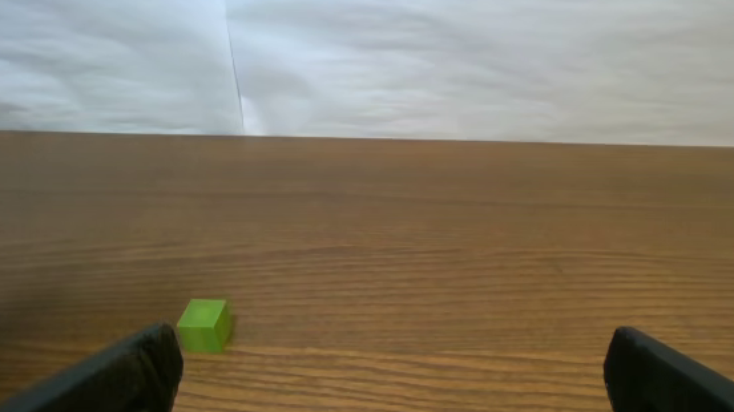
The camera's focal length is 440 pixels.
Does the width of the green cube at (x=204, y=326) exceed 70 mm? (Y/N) N
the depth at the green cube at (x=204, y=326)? ~30.2 cm
